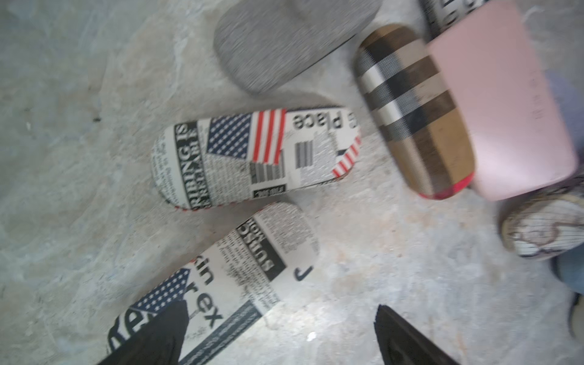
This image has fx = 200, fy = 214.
(1) is the spot at (404, 88) behind the spot at (194, 267) depth-wise
Return JSON.
Solution: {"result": true}
(2) In this picture, how far from the camera is the spot at (149, 347)? Give it in m. Return JSON.
Solution: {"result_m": 0.066}
(3) How far is the spot at (68, 50) from me, looking through this camera? Give it in m. Return JSON.
Solution: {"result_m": 0.149}
(4) What is the depth value of the spot at (331, 114)? Give it in m. Return JSON.
Solution: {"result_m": 0.156}
(5) Can you measure the spot at (149, 347) to the spot at (178, 232)? Give it in m. Return JSON.
Solution: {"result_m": 0.104}
(6) Give the depth of the spot at (65, 149) relative to the camera. Give it in m. Return JSON.
Solution: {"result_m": 0.147}
